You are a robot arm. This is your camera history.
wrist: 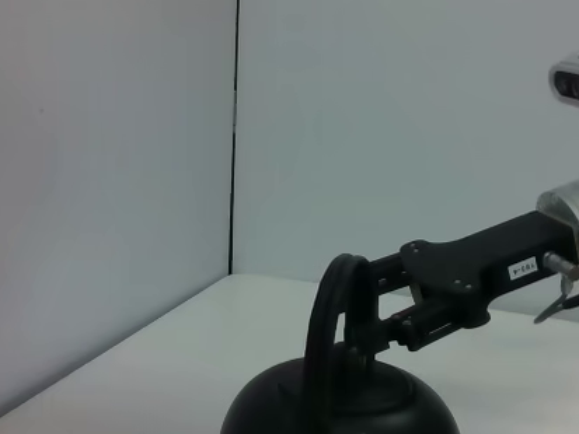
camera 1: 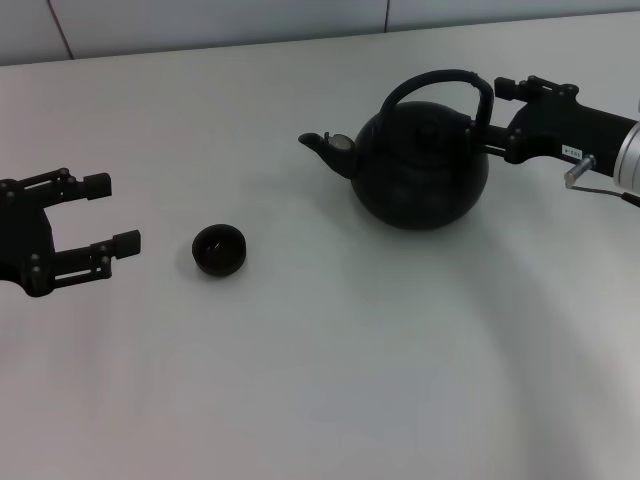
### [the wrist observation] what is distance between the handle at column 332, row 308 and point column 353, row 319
Around 6 centimetres, point to point.

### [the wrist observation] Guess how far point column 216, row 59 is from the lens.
86 centimetres.

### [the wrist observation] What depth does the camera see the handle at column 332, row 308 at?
Maybe 43 centimetres.

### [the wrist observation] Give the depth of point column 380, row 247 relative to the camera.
90 centimetres or so.

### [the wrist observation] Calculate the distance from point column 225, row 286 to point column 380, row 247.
About 17 centimetres, straight-line.

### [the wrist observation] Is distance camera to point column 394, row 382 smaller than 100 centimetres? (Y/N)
Y

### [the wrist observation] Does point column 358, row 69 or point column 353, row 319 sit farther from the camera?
Point column 358, row 69, it's more distant.

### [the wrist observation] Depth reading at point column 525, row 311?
Close to 86 centimetres.

